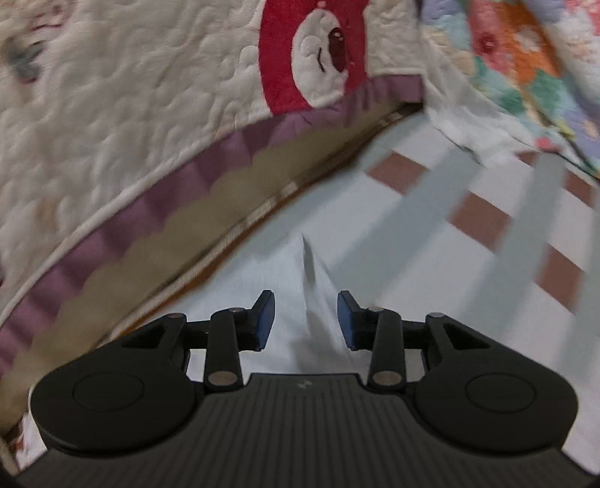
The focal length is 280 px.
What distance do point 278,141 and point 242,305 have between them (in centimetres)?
18.3

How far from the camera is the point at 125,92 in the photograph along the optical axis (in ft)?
0.556

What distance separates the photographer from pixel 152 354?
6.5 centimetres

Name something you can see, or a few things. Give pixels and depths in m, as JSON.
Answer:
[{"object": "checked sheet", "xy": [431, 233], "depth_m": 0.303}, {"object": "white garment", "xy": [285, 270], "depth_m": 0.310}]

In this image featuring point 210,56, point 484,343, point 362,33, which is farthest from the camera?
point 362,33

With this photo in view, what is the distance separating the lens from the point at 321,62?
0.784 ft

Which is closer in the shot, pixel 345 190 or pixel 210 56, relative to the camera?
pixel 210 56

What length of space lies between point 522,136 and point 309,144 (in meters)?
0.390

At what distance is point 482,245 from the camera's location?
10.96 inches

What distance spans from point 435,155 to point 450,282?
0.211m

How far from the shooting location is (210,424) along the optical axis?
0.047 meters

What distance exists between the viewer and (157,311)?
30.0cm

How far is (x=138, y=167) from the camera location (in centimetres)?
21.3

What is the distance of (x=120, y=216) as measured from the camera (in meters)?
0.219

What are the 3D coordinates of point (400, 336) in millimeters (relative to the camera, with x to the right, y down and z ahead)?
(30, 32, 78)

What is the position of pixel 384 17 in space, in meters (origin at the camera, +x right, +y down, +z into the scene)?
(0.116, -0.309, 0.300)

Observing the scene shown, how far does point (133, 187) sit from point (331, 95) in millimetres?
212

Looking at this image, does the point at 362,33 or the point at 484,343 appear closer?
the point at 484,343
